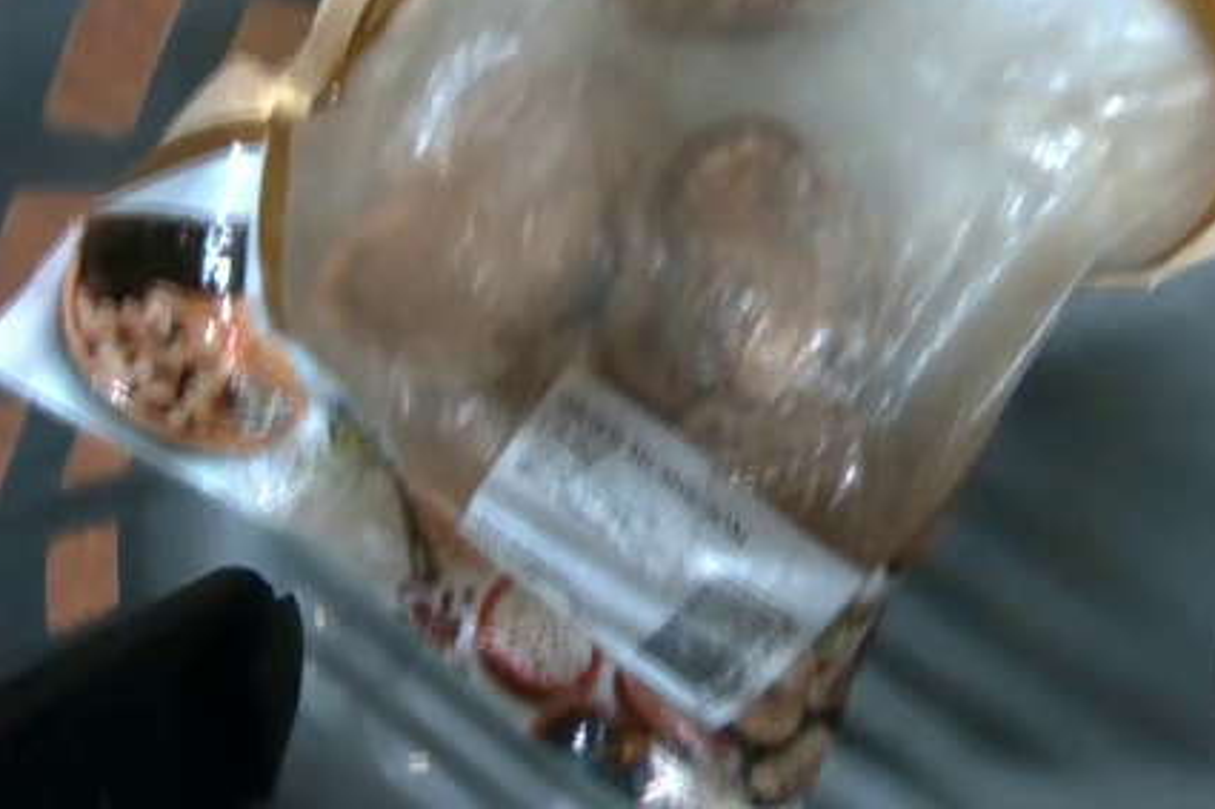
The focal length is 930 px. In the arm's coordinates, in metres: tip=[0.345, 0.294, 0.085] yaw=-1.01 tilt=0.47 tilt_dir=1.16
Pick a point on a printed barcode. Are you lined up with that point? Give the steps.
Printed barcode: pixel (724, 627)
Spot straight below the gripper: (778, 546)
Error right in the image ≈ -0.007 m
Error up in the image ≈ -0.013 m
Image right, in the arm's axes = (cos(yaw), sin(yaw)) = (cos(-1.01), sin(-1.01)) = (0.532, -0.847)
Image up, in the arm's axes = (-sin(yaw), cos(yaw)) = (0.847, 0.532)
Move = error right × image right + error up × image up = -0.007 × (0.532, -0.847) + (-0.013) × (0.847, 0.532) = (-0.015, -0.001) m
Target = tip + move = (0.345, 0.294) + (-0.015, -0.001) = (0.330, 0.293) m
Length of the move = √((-0.015)² + (-0.001)²) = 0.015 m
Lined up (within 0.02 m)? 0.015 < 0.02, so yes
